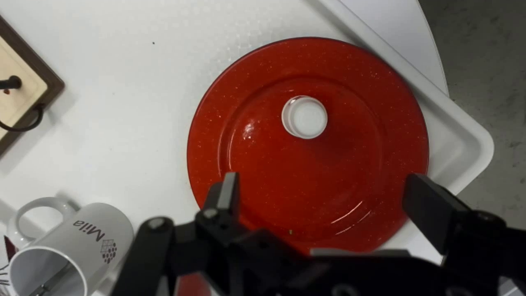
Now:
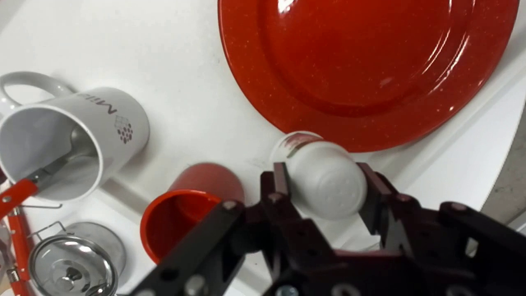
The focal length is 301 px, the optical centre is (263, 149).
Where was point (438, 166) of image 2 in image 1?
hidden
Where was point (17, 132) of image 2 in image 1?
[25, 260]
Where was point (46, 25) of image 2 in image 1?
[56, 156]
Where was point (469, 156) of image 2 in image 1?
hidden
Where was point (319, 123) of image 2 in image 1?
hidden
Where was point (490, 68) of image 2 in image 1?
hidden
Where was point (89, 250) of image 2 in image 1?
out of view
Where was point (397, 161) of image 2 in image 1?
hidden
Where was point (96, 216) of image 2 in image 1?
out of view
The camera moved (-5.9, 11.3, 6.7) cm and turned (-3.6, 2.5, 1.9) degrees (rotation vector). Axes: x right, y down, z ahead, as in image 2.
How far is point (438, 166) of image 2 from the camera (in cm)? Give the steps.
In image 1: hidden, so can't triangulate
Estimated depth ≈ 32.8 cm
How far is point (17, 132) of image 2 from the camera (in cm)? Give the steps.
In image 1: (25, 260)
Lens distortion: small
Without the rotation = (25, 260) rotated by (3.6, -2.5, -1.9) degrees = (12, 251)
Parallax in y = 251 - 132 = 119 px
Pixels from centre = 251 - 149 = 102 px
Depth = (focal length × move down - pixels from centre × move ahead) / parallax = (301 × 11.3 - 102 × 6.7) / 119 = (3401.3 - 683.4) / 119 = 2717.9 / 119 = 22.8 cm
